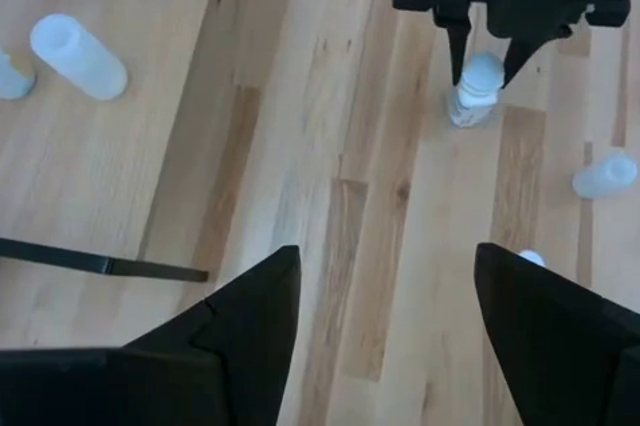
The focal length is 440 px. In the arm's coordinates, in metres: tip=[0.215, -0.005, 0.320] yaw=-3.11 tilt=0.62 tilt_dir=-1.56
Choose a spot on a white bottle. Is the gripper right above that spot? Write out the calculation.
White bottle: pixel (65, 44)
Where the gripper would land: (353, 299)
Gap right in the picture ≈ -0.183 m
Gap up in the picture ≈ 0.145 m
Picture right, in the arm's axes = (cos(yaw), sin(yaw)) = (cos(-3.11), sin(-3.11)) = (-1.000, -0.032)
Picture up, in the arm's axes = (-sin(yaw), cos(yaw)) = (0.032, -1.000)
Move = gap right × picture right + gap up × picture up = -0.183 × (-1.000, -0.032) + 0.145 × (0.032, -1.000) = (0.188, -0.139) m
Goal = tip + move = (0.215, -0.005) + (0.188, -0.139) = (0.403, -0.144) m
Length of the move = √(0.188² + (-0.139)²) = 0.234 m
Lined up (within 0.02 m)? 0.234 ≥ 0.02, so no
